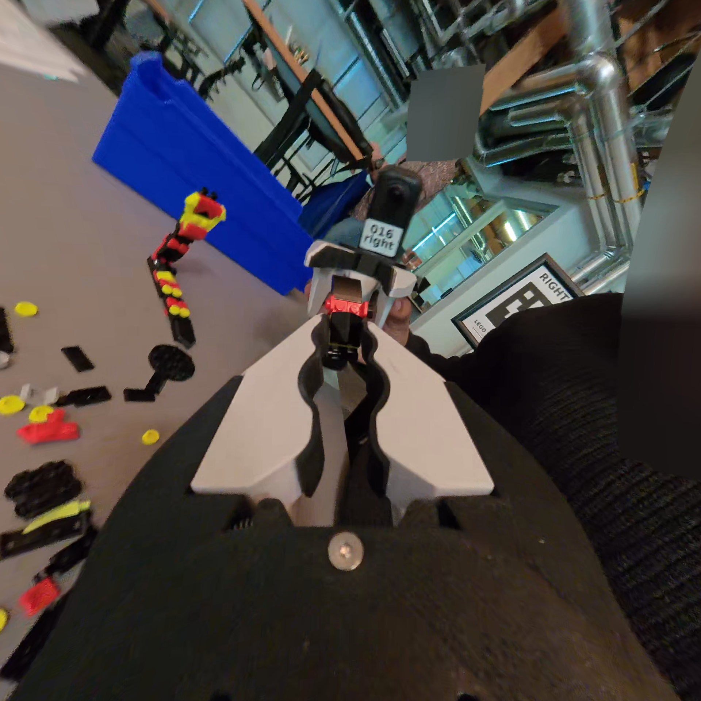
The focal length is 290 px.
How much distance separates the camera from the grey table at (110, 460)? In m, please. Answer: About 0.148m from the camera.
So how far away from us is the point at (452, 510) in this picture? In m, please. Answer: 0.061m or so.
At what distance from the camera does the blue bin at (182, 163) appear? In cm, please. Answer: It's about 31.9cm away.
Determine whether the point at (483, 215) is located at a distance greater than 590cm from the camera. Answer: no
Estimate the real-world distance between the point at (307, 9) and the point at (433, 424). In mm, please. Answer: Approximately 7336mm.
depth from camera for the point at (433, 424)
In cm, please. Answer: Maybe 7.9cm.
